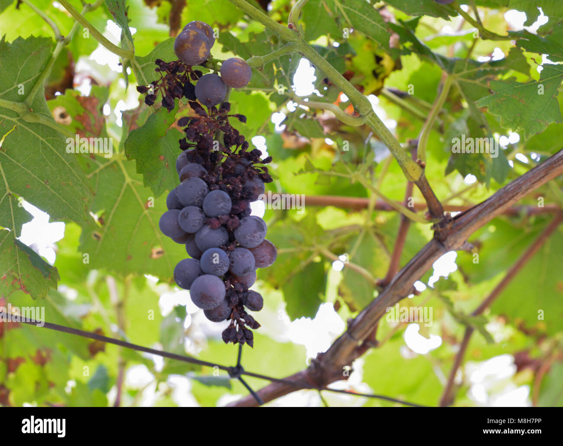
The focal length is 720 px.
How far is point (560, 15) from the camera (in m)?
0.39
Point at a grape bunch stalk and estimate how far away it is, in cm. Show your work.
Position in the image: (214, 187)
Opposite edges: (191, 23), (234, 343)
Size in the image = √((234 − 191)² + (343 − 23)²) = 323 px
True size ≈ 14.2 cm
Depth = focal length × true size / size in the image = 720 × 14.2 / 323 = 31.7 cm
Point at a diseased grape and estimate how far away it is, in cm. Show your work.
Position in the image: (192, 47)
Opposite edges: (176, 38), (208, 55)
Size in the image = √((208 − 176)² + (55 − 38)²) = 36 px
True size ≈ 1.6 cm
Depth = focal length × true size / size in the image = 720 × 1.6 / 36 = 32.0 cm
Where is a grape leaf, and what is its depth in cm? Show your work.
Position in the image: (127, 223)
Opposite edges: (97, 159), (163, 279)
Size in the image = √((163 − 97)² + (279 − 159)²) = 137 px
True size ≈ 8.5 cm
Depth = focal length × true size / size in the image = 720 × 8.5 / 137 = 44.7 cm
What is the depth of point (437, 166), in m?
0.59
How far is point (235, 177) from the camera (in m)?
0.32
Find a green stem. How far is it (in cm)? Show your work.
Position in the image: (432, 118)
Opposite edges: (419, 159), (450, 74)
Size in the image = √((450 − 419)² + (159 − 74)²) = 90 px
True size ≈ 5.3 cm
Depth = focal length × true size / size in the image = 720 × 5.3 / 90 = 42.4 cm
